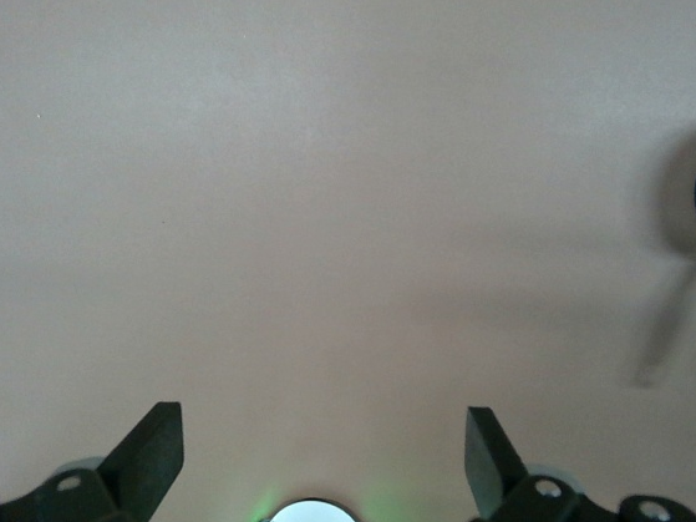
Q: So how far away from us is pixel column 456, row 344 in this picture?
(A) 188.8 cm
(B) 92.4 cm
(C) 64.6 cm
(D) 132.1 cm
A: (C) 64.6 cm
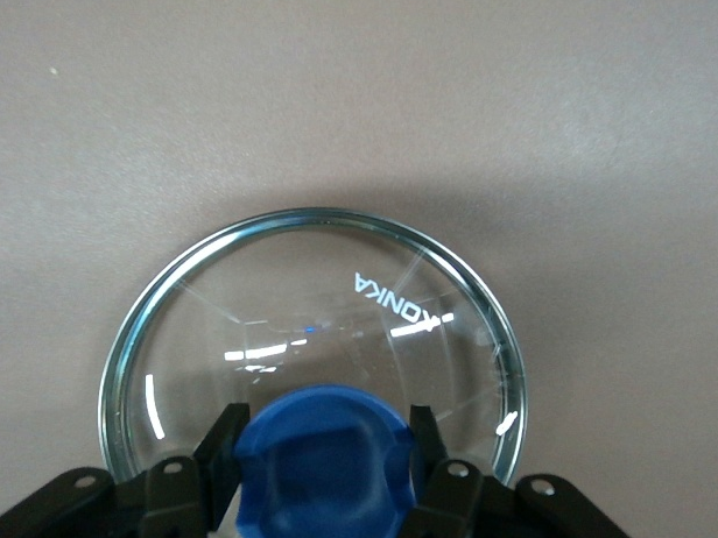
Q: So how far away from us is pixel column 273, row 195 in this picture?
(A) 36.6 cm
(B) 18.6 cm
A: (B) 18.6 cm
